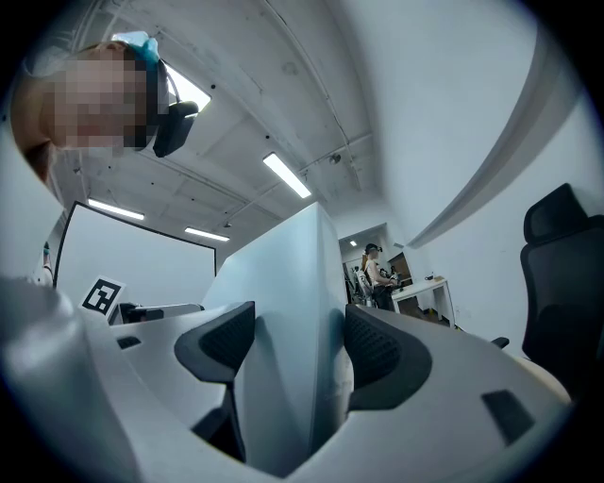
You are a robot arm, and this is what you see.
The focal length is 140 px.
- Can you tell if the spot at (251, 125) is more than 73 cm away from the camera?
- Yes.
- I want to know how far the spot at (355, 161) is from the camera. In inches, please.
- Maybe 93.9 in.
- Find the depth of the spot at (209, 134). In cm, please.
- Roughly 170.1 cm.
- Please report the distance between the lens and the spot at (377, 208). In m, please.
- It's roughly 3.088 m from the lens.
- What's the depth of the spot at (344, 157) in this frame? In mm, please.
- The depth is 2443 mm.
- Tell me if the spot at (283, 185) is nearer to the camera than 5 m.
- Yes.
